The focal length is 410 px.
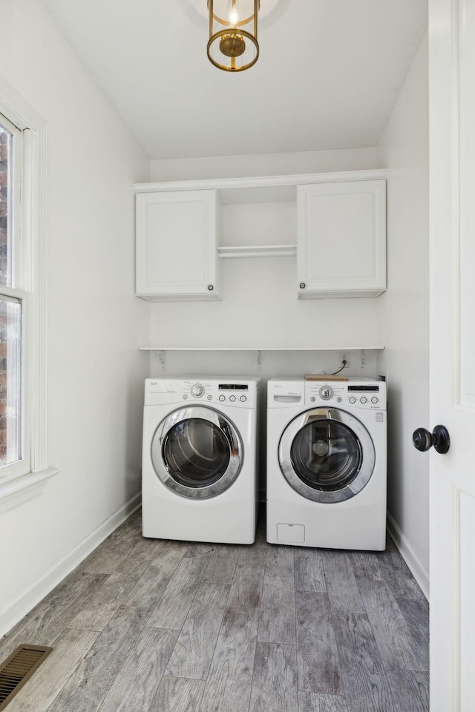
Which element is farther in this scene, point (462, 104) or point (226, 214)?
point (226, 214)

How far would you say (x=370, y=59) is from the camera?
6.56 feet

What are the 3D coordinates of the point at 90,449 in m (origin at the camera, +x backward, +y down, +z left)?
(-2.16, 0.49, 0.77)

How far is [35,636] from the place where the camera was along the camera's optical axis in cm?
150

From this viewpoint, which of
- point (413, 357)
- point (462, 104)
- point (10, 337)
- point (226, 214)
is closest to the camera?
point (462, 104)

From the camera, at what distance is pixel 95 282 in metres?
2.22

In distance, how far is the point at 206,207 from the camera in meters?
2.67

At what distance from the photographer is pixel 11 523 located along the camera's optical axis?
1.56m

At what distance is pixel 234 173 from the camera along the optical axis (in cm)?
298

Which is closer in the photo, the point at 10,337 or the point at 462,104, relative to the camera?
the point at 462,104

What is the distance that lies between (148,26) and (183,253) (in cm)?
118

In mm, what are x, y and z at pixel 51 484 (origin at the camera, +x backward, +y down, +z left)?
(-1817, 568, 820)

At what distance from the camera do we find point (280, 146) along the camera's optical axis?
2832 mm

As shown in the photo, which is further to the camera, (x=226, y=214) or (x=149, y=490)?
(x=226, y=214)

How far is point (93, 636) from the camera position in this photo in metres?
1.51

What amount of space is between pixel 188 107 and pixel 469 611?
8.57 feet

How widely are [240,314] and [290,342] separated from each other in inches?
16.3

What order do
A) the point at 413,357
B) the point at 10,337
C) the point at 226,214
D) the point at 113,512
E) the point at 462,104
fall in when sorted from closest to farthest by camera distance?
the point at 462,104 → the point at 10,337 → the point at 413,357 → the point at 113,512 → the point at 226,214

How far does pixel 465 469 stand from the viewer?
0.82 m

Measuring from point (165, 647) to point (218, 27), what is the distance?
251cm

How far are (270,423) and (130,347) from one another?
107 centimetres

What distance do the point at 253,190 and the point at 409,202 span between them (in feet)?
3.47

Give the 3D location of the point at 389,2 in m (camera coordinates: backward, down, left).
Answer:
(-1.68, -1.44, -0.62)
